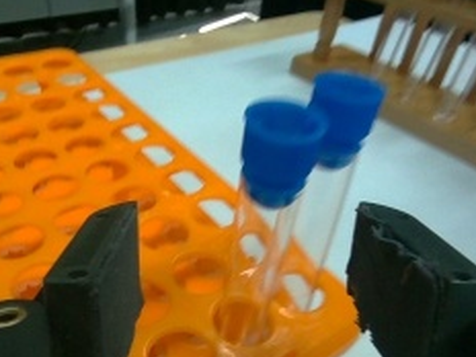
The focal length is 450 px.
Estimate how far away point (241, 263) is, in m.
0.115
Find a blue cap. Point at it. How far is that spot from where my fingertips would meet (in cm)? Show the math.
Where the fingertips would meet: at (243, 251), depth ≈ 11.4 cm
Blue cap: at (286, 128), depth ≈ 8.9 cm
Ahead = object depth - fingertip depth = 8.9 - 11.4 = -2.5 cm
Right of the fingertips ≈ 0.7 cm
Down from the fingertips ≈ -2.6 cm
Straight-line distance = √(ahead² + right² + down²) = √((-2.5)² + 0.7² + (-2.6)²) = 3.7 cm
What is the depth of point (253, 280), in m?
0.117
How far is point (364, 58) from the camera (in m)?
0.393
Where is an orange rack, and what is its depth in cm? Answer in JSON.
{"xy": [5, 144], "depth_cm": 19.6}
